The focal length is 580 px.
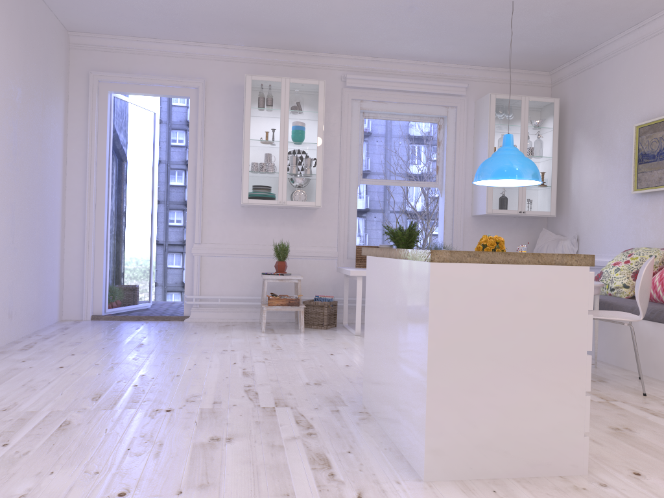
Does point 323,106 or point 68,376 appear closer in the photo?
point 68,376

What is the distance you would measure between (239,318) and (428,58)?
3506 millimetres

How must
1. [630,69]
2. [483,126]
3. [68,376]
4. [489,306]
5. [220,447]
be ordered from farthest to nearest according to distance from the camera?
[483,126]
[630,69]
[68,376]
[220,447]
[489,306]

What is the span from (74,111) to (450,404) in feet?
17.3

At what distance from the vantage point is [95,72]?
588cm

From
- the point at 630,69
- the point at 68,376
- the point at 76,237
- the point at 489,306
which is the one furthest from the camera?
the point at 76,237

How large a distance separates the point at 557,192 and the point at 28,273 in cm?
549

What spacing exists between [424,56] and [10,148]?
4137mm

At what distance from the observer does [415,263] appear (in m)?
2.25

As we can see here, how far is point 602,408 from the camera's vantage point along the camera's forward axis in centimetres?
315

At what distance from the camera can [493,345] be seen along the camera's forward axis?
2127 mm

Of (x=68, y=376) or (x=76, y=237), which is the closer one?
(x=68, y=376)

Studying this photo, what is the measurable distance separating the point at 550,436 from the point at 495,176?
9.16 ft

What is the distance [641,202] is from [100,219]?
5.28 metres

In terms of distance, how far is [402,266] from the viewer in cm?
243

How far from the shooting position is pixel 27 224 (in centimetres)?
485

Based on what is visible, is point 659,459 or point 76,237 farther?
point 76,237

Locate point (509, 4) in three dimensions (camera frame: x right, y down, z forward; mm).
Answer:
(1509, -2070, 4876)

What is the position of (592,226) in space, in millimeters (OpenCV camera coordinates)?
(2674, -230, 5907)

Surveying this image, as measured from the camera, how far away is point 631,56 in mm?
5379

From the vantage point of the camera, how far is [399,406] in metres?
2.42

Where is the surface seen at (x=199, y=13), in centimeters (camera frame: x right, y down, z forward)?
(-121, -215, 525)

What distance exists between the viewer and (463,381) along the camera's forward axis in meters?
2.11
